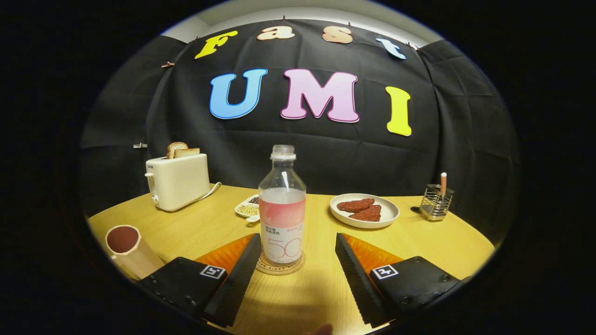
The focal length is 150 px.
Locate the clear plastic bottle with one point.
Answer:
(281, 204)

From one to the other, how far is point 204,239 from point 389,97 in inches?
35.17

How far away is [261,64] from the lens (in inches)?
21.79

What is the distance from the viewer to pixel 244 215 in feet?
1.051

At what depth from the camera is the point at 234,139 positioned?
64.6 centimetres

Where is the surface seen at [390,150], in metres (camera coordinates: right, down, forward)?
(0.406, -0.121, 0.609)

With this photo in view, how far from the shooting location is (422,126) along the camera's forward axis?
0.565 metres

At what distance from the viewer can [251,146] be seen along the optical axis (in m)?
0.649

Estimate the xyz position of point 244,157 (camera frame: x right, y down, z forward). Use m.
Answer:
(-0.266, -0.086, 0.662)

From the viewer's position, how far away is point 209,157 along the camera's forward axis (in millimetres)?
674

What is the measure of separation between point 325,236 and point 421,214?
0.322 m

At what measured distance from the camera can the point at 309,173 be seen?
25.94 inches

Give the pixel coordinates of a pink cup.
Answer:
[128,249]

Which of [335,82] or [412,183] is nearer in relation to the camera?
[335,82]

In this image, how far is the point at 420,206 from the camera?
13.71 inches

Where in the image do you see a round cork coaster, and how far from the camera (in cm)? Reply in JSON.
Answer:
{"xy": [276, 270], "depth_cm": 16.0}

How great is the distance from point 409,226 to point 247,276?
0.376 metres

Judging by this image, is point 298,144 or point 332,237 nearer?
point 332,237

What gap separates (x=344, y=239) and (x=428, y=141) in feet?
2.667

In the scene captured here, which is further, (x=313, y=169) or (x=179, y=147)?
(x=313, y=169)
